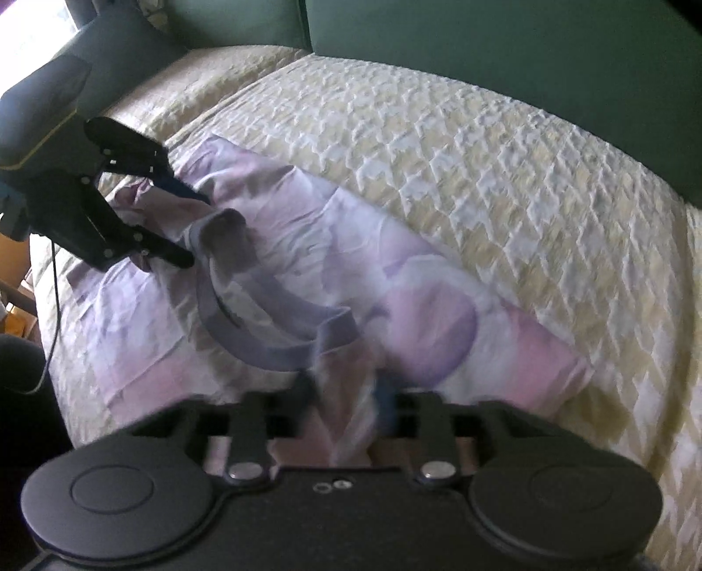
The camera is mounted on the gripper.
Please report the distance between the lens and the spot at pixel [579, 218]. (in meters) Round it. Answer: roughly 0.19 m
What's the depth of the spot at pixel [140, 388] in this frame, in meters? Round it. Answer: roughly 0.19 m
Depth comparison between the spot at pixel [292, 211] and the spot at pixel [230, 344]: which is farther? Answer: the spot at pixel [292, 211]
For this image, determine the depth of the spot at pixel [513, 115]. (in meters) Round it. Answer: roughly 0.26 m
